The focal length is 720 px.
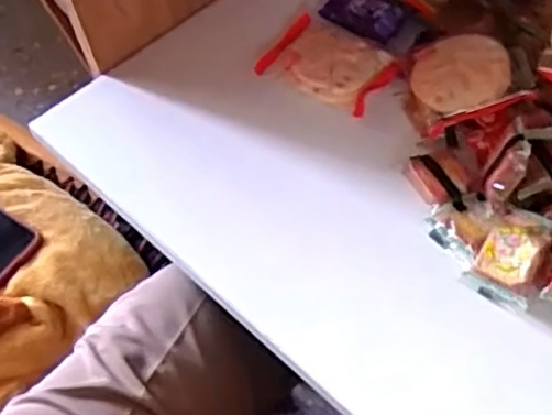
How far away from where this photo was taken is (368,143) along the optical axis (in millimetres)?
585

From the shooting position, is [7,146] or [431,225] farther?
[7,146]

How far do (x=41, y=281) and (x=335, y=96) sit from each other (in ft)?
0.991

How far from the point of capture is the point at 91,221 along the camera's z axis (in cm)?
66.9

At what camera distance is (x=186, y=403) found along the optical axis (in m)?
0.509

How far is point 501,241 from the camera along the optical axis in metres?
0.507

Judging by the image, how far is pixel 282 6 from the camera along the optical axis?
0.694 metres

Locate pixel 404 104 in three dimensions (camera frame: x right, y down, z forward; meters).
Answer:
(0.110, -0.089, 0.614)

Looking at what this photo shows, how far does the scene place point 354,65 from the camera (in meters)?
0.630

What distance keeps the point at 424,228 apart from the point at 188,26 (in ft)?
1.034

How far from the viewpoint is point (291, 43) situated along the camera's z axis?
2.135ft

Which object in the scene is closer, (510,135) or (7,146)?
(510,135)

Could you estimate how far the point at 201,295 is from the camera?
0.542 meters

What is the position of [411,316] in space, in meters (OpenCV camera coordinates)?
(0.099, 0.079, 0.529)

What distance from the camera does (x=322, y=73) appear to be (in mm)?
619

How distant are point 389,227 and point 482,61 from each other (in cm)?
16.7

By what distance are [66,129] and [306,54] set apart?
219 millimetres

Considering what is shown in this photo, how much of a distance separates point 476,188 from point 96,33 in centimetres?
35.6

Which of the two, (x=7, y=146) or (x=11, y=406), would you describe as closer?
(x=11, y=406)

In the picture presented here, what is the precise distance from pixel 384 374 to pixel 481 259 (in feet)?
0.354

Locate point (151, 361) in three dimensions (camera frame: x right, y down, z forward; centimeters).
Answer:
(-8.7, 10.7, 51.0)

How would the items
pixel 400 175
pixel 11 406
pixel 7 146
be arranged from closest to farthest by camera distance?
pixel 11 406, pixel 400 175, pixel 7 146

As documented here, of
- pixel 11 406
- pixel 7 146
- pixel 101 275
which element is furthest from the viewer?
pixel 7 146
